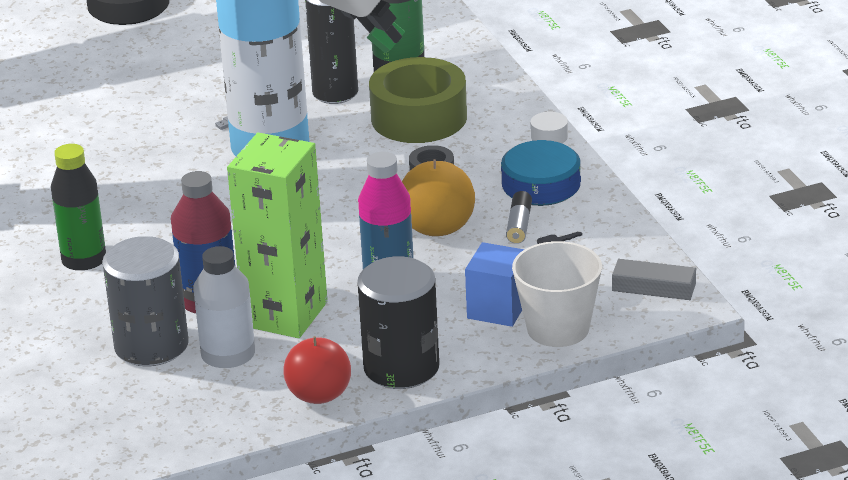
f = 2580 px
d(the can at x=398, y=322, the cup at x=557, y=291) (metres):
0.16
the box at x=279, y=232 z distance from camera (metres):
2.50
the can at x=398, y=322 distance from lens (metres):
2.44
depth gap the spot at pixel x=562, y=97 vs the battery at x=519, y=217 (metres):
1.47
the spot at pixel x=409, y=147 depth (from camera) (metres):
2.85
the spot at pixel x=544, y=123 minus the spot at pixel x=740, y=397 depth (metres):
-0.63
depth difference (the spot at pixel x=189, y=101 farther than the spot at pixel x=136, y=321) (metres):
0.46
